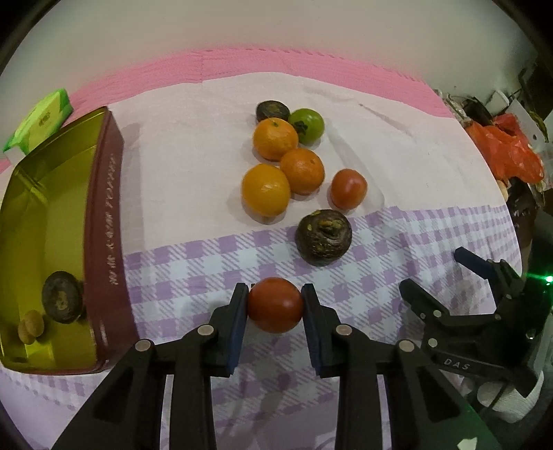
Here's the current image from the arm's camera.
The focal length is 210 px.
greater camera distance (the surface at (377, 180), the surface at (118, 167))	The surface at (377, 180)
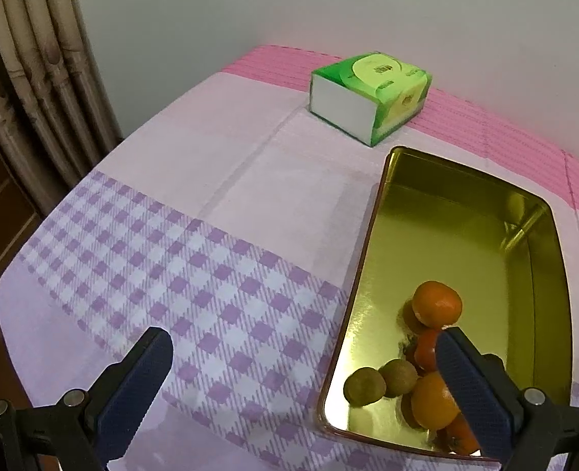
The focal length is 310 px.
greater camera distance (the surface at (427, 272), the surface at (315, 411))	The surface at (427, 272)
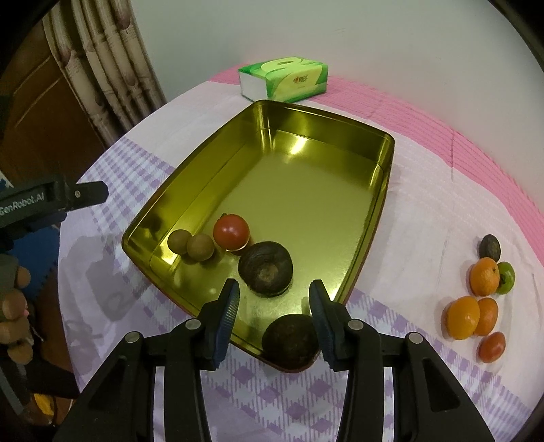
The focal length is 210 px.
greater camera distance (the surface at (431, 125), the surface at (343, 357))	The surface at (431, 125)
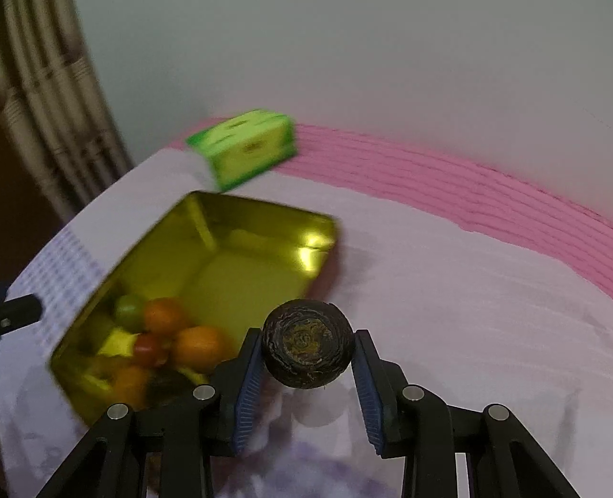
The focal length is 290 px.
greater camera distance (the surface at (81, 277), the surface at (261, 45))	The surface at (261, 45)
